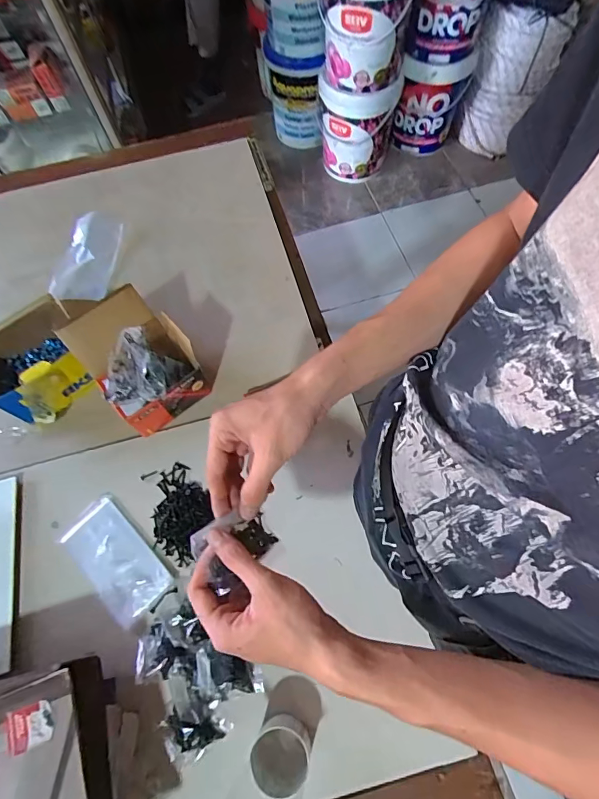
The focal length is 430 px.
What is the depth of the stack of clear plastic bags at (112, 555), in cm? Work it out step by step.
Endpoints: (80, 517), (154, 609)
True size ≈ 15.6 cm
Size in pixels = √((154 − 80)² + (609 − 517)²) = 118 px
Distance = focal length × true size / size in pixels = 430 × 15.6 / 118 = 56.8 cm
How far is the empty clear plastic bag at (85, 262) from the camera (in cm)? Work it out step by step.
Endpoints: (104, 213), (75, 300)
True size ≈ 16.7 cm
Size in pixels = √((104 − 75)² + (300 − 213)²) = 92 px
Distance = focal length × true size / size in pixels = 430 × 16.7 / 92 = 78.1 cm
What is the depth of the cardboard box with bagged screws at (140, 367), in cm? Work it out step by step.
Endpoints: (98, 303), (181, 414)
True size ≈ 19.4 cm
Size in pixels = √((181 − 98)² + (414 − 303)²) = 139 px
Distance = focal length × true size / size in pixels = 430 × 19.4 / 139 = 60.0 cm
